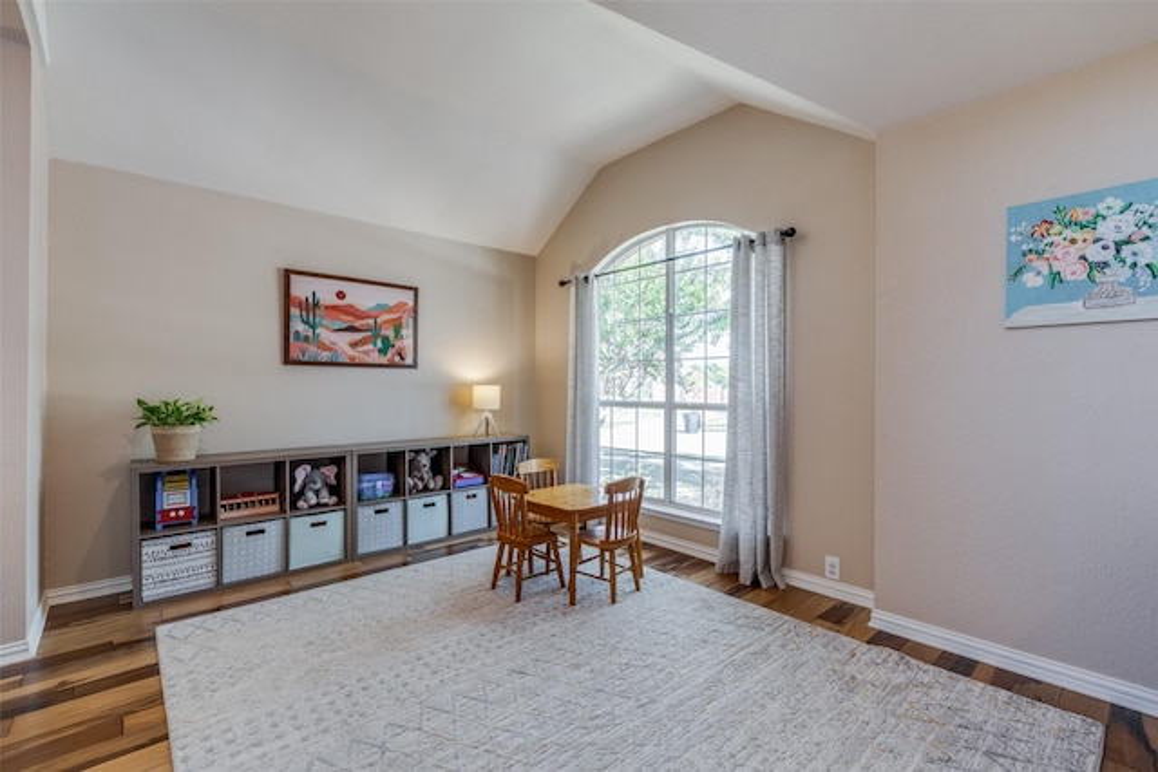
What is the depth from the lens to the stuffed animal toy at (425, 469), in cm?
426.6
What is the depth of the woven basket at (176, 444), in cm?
319.3
